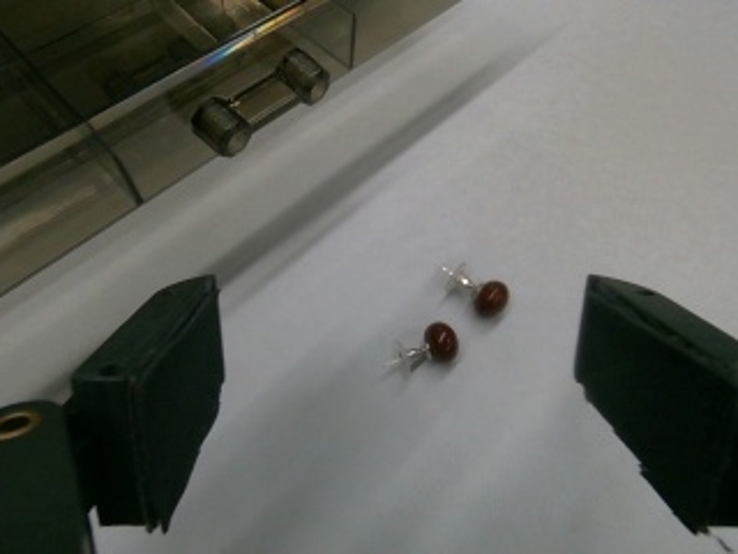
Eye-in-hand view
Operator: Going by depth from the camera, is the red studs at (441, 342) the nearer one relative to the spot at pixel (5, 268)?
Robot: no
